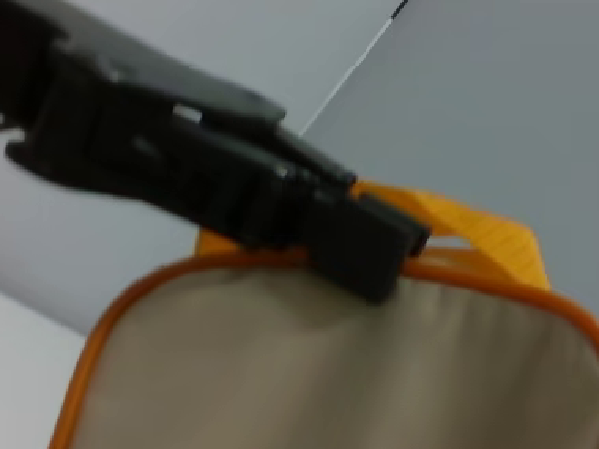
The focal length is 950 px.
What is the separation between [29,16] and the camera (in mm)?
178

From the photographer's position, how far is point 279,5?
34.75 inches

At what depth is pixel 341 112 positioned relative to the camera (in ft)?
3.019

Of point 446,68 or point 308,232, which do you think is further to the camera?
point 446,68

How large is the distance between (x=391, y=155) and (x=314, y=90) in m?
0.135

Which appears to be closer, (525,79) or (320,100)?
(525,79)

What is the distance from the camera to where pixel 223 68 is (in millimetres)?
879

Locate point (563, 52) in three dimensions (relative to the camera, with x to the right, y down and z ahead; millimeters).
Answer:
(208, -136, 745)

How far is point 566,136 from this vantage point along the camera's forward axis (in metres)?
0.698

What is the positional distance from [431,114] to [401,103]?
0.152ft

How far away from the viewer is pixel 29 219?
0.852 metres

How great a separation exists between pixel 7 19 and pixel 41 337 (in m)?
0.682

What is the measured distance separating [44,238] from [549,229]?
44.6cm

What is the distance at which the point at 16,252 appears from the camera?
85.8 centimetres

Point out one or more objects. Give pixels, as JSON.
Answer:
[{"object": "strap", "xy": [468, 235]}]

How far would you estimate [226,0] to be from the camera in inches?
33.75

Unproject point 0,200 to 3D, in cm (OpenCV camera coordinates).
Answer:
(-25.0, -2.0, 83.4)

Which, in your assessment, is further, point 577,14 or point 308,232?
point 577,14
